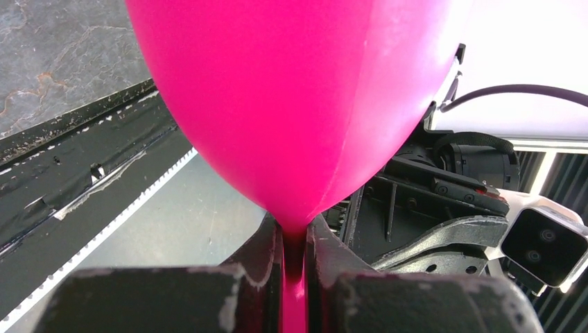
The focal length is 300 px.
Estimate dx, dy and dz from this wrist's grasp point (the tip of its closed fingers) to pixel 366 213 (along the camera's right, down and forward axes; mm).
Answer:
(45, 11, 41)

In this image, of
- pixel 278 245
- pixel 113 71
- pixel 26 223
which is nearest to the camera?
pixel 278 245

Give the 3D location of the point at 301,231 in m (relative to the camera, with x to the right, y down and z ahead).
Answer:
(0.001, 0.021, 0.102)

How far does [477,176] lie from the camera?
26.7 centimetres

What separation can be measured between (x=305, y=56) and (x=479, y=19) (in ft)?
2.57

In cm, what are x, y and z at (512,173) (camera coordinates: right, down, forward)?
(18.9, 0.5, 26.5)

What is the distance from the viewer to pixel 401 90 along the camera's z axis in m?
0.07

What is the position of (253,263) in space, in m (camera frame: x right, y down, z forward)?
(-0.011, 0.024, 0.074)

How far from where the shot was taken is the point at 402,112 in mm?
77

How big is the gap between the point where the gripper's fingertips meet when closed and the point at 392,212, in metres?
0.07

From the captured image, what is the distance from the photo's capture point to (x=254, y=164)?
80mm

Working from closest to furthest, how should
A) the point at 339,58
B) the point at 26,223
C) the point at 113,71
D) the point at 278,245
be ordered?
the point at 339,58, the point at 278,245, the point at 26,223, the point at 113,71

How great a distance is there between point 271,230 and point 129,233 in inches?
14.79

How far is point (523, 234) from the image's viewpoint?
0.694 ft

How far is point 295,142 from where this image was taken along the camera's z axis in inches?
2.87

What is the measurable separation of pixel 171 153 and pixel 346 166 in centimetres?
44.3

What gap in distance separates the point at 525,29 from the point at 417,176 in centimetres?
66.8

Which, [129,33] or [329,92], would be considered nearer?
[329,92]

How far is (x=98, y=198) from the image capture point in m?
0.35

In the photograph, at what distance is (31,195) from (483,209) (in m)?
0.39

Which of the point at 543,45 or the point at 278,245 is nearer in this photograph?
the point at 278,245

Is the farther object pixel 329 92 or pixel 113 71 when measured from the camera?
pixel 113 71

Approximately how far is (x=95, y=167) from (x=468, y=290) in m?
0.41

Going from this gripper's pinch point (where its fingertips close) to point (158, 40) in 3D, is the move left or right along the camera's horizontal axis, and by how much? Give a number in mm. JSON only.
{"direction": "left", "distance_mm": 31}

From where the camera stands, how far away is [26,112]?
0.915 ft

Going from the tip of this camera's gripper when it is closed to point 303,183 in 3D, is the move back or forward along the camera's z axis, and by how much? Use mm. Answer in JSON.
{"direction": "back", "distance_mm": 68}

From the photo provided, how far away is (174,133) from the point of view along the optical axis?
18.46 inches
